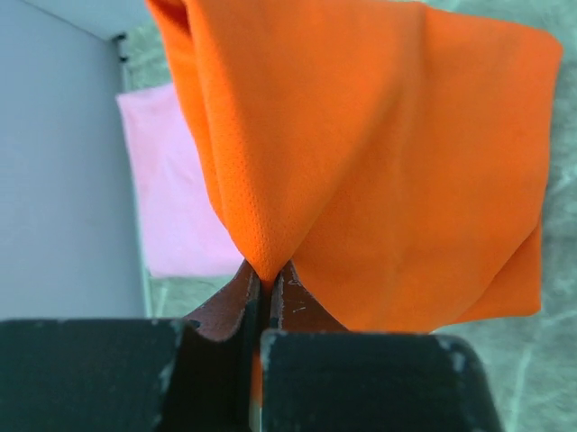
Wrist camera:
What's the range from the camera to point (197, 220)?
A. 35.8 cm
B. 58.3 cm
A.

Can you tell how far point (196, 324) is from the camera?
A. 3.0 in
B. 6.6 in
A.

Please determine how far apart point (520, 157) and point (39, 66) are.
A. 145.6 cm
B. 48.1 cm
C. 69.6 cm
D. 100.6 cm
B.

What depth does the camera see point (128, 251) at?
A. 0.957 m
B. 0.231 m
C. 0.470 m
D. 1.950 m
C.

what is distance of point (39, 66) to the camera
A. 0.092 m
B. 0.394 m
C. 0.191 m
B.

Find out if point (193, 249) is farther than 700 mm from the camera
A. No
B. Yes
A.

